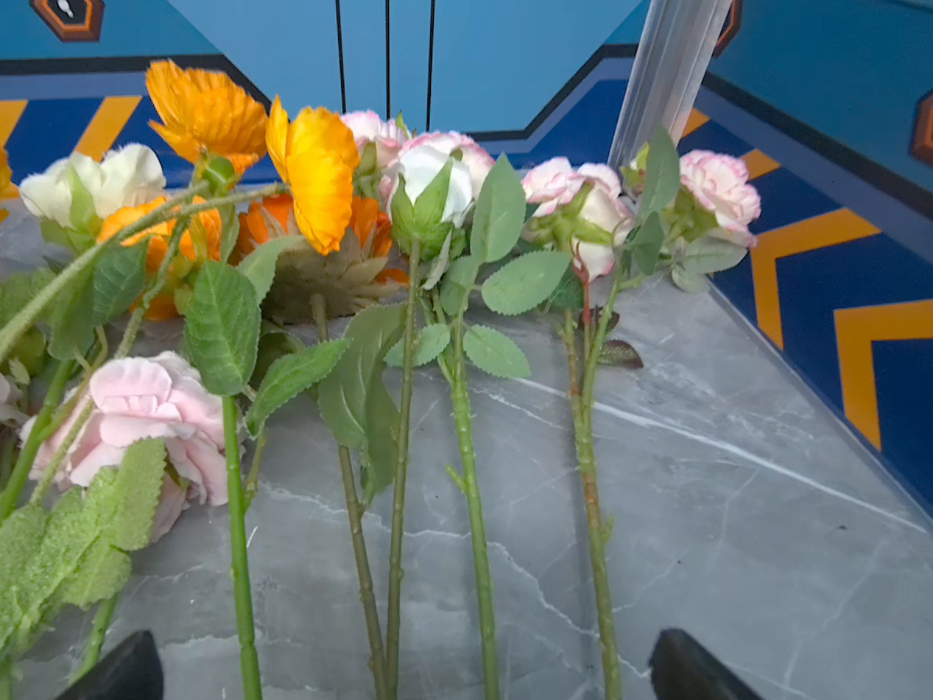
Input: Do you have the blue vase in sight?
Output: No.
